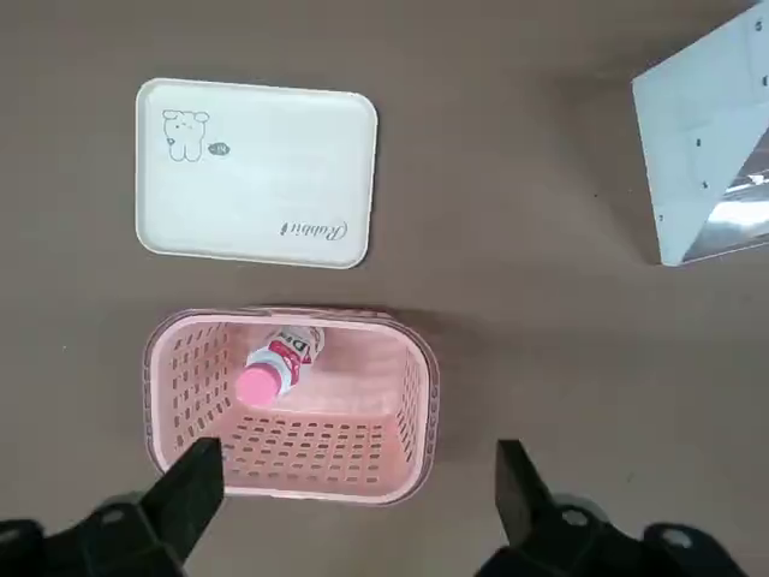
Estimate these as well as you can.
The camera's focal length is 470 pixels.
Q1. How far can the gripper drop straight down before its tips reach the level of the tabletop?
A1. about 0.471 m

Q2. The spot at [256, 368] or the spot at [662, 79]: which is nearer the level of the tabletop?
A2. the spot at [662, 79]

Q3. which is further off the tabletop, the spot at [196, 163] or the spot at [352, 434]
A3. the spot at [352, 434]

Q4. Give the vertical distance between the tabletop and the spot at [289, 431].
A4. about 0.035 m

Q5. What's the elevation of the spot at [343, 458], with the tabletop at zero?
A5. about 0.088 m

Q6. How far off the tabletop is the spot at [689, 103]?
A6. about 0.099 m

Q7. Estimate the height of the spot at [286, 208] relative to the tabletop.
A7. about 0.000 m

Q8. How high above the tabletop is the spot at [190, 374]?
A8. about 0.107 m

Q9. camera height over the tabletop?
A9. about 0.617 m

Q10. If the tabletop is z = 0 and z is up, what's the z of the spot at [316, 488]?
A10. about 0.150 m

